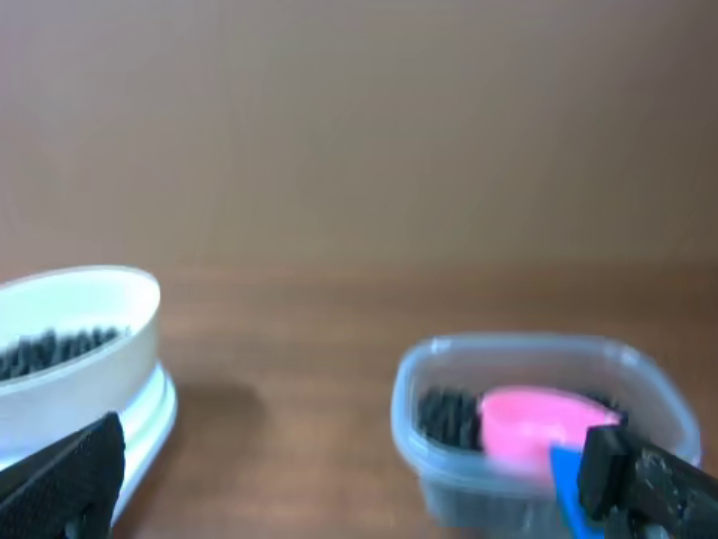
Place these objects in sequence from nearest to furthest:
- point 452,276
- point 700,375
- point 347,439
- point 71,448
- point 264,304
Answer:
1. point 71,448
2. point 347,439
3. point 700,375
4. point 264,304
5. point 452,276

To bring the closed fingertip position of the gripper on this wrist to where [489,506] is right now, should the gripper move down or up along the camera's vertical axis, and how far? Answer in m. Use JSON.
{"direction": "down", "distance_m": 0.093}

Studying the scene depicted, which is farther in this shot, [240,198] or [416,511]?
[240,198]

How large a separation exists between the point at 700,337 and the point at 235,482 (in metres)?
0.430

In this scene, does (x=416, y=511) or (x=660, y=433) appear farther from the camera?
(x=416, y=511)

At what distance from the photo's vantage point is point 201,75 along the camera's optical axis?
565mm

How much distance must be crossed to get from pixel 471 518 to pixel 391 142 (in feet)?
1.379

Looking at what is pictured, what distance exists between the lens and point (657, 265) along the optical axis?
0.592 m

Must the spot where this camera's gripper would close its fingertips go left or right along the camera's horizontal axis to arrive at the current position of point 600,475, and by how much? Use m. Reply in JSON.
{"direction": "right", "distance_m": 0.045}

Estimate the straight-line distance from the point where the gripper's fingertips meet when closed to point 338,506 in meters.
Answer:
0.243

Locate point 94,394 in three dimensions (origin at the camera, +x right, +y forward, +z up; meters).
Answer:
(-0.168, 0.307, -0.079)

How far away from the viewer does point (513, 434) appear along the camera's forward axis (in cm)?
26.6

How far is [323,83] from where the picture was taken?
1.813ft

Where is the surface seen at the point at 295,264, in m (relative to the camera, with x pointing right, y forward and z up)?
(-0.086, 0.660, 0.007)

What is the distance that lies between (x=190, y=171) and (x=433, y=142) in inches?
12.08

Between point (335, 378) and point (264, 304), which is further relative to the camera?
point (264, 304)

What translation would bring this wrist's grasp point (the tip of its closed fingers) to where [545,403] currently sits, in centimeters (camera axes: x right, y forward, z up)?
(11.9, 21.3, -5.1)

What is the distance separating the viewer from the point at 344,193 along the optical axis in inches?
24.01

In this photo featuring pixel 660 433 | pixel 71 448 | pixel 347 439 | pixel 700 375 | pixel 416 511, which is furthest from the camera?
pixel 700 375

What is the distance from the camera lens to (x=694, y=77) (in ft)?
1.667

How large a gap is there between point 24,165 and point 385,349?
0.547 metres

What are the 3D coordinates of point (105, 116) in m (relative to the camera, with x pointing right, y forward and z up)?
(-0.315, 0.600, 0.191)

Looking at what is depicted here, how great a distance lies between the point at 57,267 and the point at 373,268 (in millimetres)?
461

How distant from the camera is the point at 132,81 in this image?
0.577 metres

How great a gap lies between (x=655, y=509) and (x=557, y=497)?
183mm

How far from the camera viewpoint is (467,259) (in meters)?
0.630

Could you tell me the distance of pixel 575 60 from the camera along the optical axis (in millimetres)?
514
